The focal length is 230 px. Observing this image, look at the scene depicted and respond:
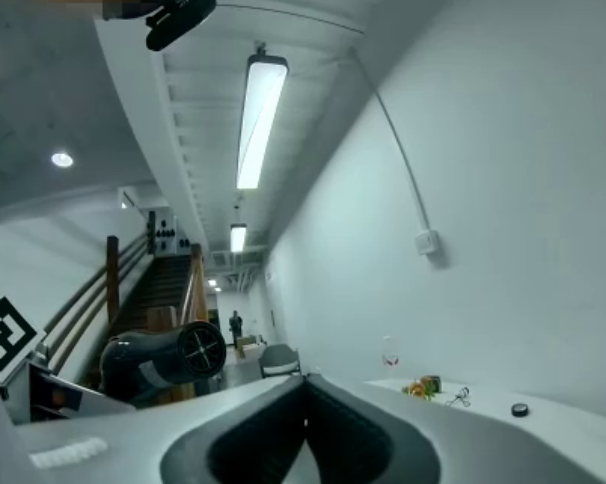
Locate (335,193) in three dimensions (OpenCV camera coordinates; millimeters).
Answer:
(233, -351, 1637)

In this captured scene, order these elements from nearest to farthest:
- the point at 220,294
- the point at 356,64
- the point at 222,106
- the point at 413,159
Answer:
the point at 413,159, the point at 356,64, the point at 222,106, the point at 220,294

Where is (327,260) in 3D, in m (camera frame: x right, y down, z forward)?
(0.200, 0.145, 1.830)

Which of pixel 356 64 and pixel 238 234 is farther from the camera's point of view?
pixel 238 234

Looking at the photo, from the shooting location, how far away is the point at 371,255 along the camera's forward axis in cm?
127.1

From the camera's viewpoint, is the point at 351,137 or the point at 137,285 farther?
the point at 137,285

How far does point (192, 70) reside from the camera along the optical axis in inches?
45.42

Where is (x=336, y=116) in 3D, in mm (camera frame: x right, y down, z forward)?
(236, -886, 1515)

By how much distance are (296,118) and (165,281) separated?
13.441 ft

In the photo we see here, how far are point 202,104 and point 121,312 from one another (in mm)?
3261

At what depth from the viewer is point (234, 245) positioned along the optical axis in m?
3.524

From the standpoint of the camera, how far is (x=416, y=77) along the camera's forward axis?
81.9 centimetres

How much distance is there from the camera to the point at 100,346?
2.314 metres

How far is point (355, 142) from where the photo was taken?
134.2cm

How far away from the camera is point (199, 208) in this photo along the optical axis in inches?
114.40

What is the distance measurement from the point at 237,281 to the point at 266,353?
2.909 m

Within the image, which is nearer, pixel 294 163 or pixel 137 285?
pixel 294 163

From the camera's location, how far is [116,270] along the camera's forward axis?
3013 millimetres

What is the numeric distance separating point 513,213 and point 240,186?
6.041 feet

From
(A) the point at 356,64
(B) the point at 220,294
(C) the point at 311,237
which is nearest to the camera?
(A) the point at 356,64

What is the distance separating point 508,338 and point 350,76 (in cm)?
159.0

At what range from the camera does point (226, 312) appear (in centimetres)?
511.2

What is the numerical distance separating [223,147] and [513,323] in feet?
7.271
